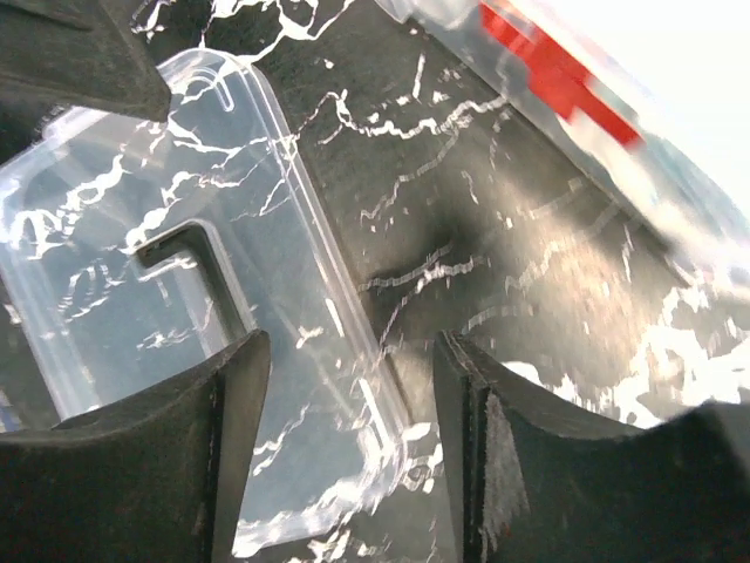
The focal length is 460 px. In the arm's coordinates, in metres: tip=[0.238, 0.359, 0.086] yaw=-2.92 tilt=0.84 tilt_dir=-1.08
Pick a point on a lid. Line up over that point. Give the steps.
Lid: pixel (157, 241)
Spot straight below the gripper: (394, 312)
Error right in the picture ≈ -0.107 m
Error up in the picture ≈ 0.032 m
Picture right, in the arm's axes = (cos(yaw), sin(yaw)) = (cos(-2.92), sin(-2.92)) = (-0.976, -0.220)
Picture up, in the arm's axes = (-sin(yaw), cos(yaw)) = (0.220, -0.976)
Move = error right × picture right + error up × picture up = -0.107 × (-0.976, -0.220) + 0.032 × (0.220, -0.976) = (0.111, -0.008) m
Goal = tip + move = (0.238, 0.359) + (0.111, -0.008) = (0.349, 0.351) m
Distance to move = √(0.111² + (-0.008)²) = 0.111 m
Lined up before the move (within 0.02 m)? 0.111 ≥ 0.02, so no
